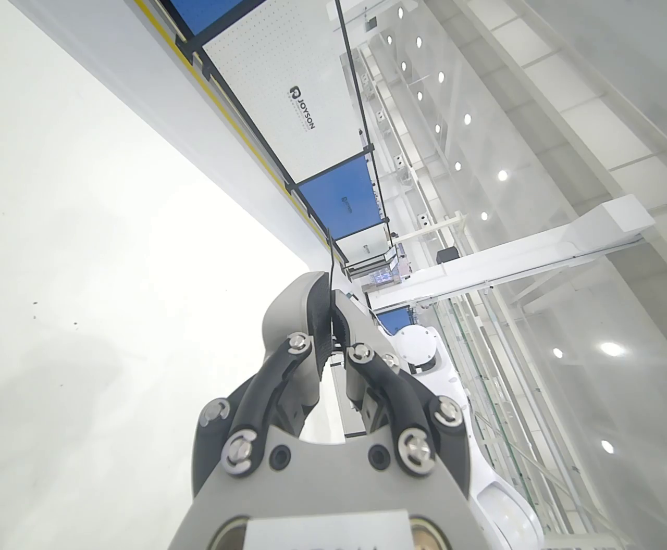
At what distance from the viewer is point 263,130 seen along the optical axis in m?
2.088

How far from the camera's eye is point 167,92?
1280mm

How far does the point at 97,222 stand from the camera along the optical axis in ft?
0.785

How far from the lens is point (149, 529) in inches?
7.83

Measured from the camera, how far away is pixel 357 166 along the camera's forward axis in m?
2.548

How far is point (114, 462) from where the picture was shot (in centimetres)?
19.5

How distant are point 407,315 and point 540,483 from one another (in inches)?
165.67

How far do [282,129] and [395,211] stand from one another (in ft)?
13.383

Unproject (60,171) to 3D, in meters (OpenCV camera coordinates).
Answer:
(-0.261, -0.116, 0.220)

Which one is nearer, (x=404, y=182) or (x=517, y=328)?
(x=517, y=328)

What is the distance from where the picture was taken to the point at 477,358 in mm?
5354

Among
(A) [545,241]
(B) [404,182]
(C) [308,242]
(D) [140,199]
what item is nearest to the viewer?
(D) [140,199]

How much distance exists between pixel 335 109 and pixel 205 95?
1015 mm

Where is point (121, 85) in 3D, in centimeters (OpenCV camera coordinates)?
(-95.3, -94.0, 103.7)

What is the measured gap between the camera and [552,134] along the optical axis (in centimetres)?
318.5

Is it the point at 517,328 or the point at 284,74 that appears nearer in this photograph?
the point at 284,74

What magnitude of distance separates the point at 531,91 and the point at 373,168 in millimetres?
2643

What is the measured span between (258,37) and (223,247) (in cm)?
201.8

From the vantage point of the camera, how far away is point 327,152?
234.9 centimetres

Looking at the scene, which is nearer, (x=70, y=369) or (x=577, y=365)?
(x=70, y=369)

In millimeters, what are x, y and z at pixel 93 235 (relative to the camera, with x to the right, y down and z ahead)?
(-239, -56, 232)

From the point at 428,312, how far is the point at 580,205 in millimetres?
3408

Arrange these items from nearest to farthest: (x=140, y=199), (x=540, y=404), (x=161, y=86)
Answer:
(x=140, y=199)
(x=161, y=86)
(x=540, y=404)
